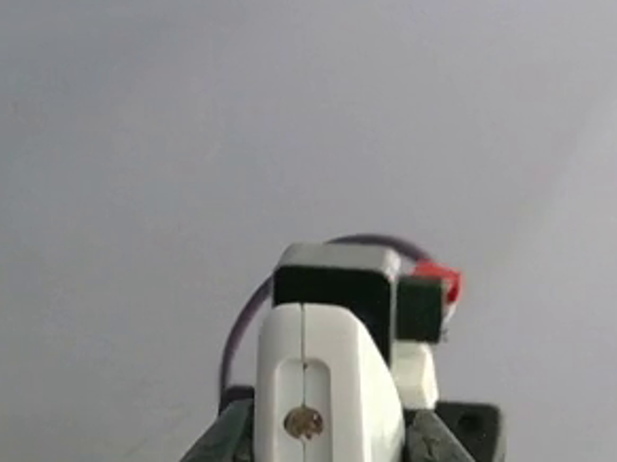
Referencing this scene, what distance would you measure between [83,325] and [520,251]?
1.197ft

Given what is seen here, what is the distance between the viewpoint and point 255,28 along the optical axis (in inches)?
28.76

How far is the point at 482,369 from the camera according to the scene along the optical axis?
76.7 cm

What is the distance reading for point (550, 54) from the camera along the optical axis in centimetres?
72.6

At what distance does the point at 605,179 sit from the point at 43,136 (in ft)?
1.476

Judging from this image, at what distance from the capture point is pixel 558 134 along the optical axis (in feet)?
2.410

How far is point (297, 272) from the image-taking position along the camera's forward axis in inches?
12.40

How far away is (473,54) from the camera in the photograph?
2.391 feet

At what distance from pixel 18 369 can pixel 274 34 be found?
1.133ft

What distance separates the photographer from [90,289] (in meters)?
0.757

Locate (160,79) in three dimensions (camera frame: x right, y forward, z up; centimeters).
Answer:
(-11.5, 73.5, 11.7)

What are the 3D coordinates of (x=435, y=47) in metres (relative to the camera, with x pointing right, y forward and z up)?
(0.101, 0.729, 0.142)

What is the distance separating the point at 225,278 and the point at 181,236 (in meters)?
0.050

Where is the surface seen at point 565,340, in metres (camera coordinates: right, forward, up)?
(0.218, 0.763, -0.093)

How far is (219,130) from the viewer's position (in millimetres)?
740

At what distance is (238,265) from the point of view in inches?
29.74

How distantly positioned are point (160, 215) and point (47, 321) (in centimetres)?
12.9
